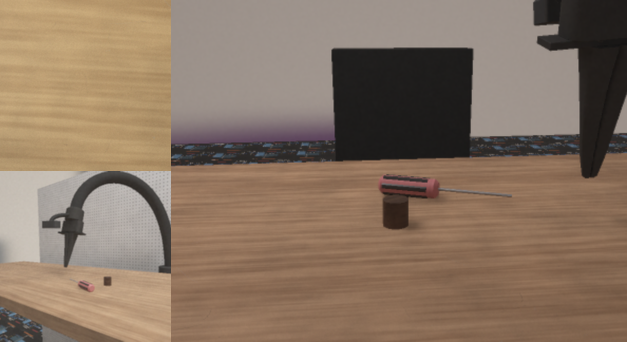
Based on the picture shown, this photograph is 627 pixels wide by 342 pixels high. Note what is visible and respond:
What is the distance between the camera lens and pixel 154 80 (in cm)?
17.3

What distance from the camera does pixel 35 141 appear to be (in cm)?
16.7

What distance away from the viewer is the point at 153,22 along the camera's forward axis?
0.171 metres

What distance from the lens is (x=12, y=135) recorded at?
0.165m

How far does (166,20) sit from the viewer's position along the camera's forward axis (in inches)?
6.77

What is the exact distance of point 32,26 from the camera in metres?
0.163

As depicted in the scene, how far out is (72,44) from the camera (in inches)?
6.55
